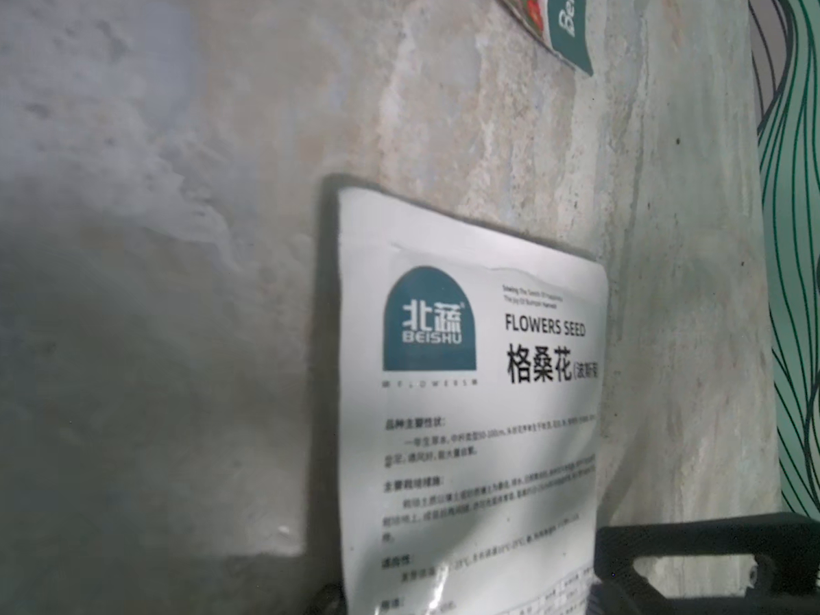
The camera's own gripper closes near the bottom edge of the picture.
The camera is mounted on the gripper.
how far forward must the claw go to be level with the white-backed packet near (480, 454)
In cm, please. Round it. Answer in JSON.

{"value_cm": 3}

